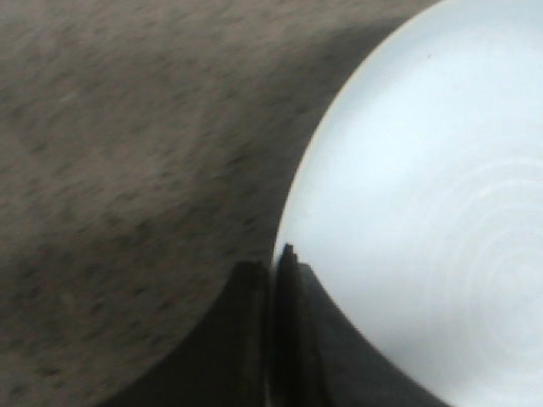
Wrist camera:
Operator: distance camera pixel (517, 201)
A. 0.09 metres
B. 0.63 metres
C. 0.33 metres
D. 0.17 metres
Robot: D
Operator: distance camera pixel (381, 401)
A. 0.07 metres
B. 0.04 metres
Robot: A
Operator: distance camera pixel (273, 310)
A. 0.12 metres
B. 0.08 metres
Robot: A
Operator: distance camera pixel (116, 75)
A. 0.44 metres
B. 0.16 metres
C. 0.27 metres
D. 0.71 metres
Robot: B
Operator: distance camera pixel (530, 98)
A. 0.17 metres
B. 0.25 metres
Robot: A
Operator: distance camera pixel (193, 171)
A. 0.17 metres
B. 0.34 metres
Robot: A
